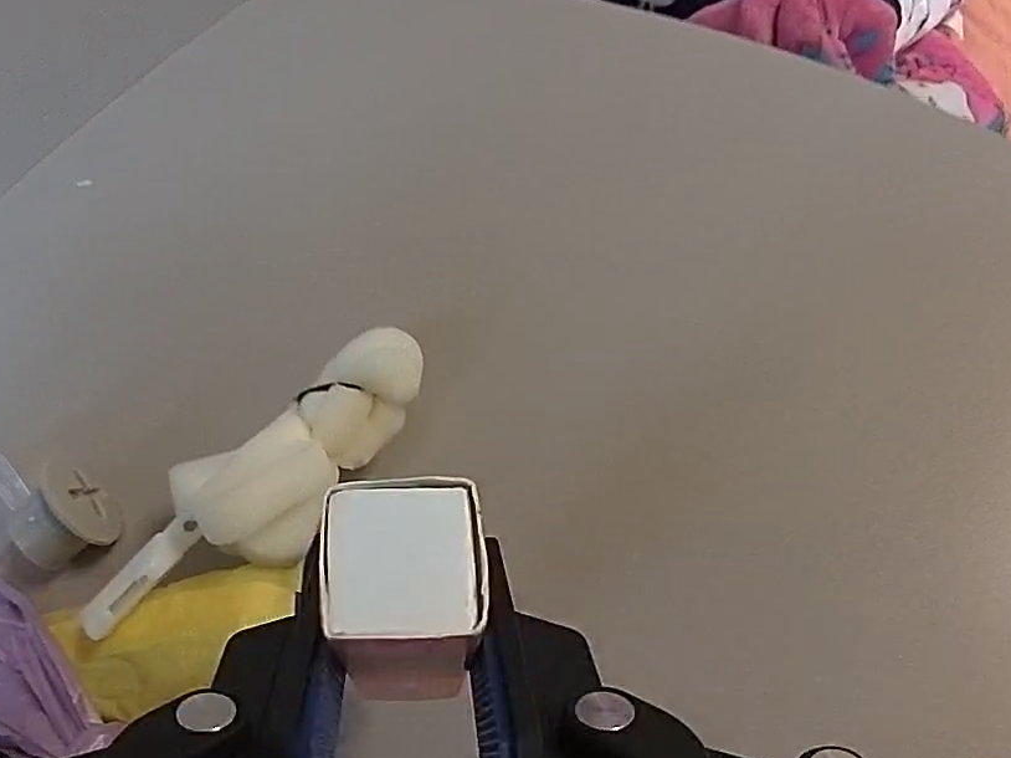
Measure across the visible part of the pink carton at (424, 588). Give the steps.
Real size: about 2.2 cm
Edges: (318, 594), (488, 586)
Size in the image = sqrt((488 - 318)^2 + (594 - 586)^2) = 170 px
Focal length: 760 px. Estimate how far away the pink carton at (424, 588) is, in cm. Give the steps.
Depth = focal length * real size / size in the image = 760 * 2.2 / 170 = 9.8 cm
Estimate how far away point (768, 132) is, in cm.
23.8
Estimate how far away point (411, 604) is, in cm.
9.3
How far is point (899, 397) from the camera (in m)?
0.173
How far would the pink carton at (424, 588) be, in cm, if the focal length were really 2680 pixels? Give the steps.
Depth = focal length * real size / size in the image = 2680 * 2.2 / 170 = 34.7 cm
